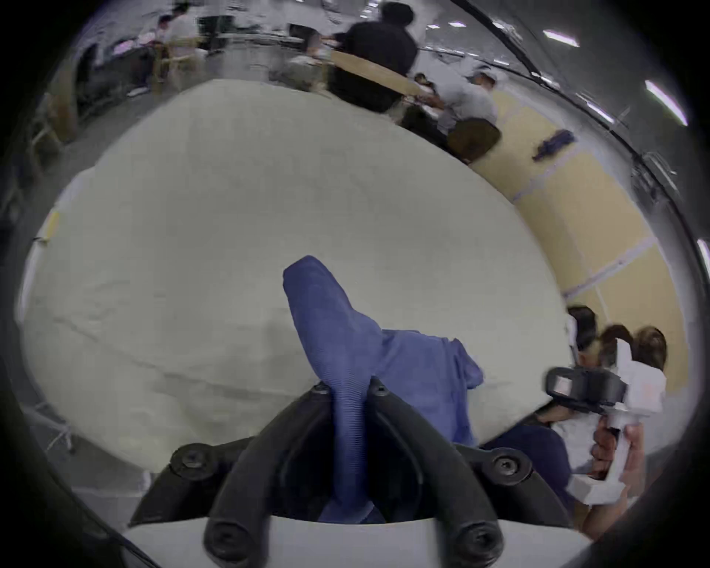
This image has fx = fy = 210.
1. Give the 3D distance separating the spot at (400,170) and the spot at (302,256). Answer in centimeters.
Roughly 43 cm
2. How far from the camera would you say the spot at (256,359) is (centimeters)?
Roughly 21 cm
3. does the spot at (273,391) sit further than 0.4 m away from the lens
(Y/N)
N
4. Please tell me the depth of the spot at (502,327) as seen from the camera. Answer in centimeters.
Roughly 42 cm
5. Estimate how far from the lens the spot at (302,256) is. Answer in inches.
Roughly 11 in
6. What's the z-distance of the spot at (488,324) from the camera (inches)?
Roughly 16 in
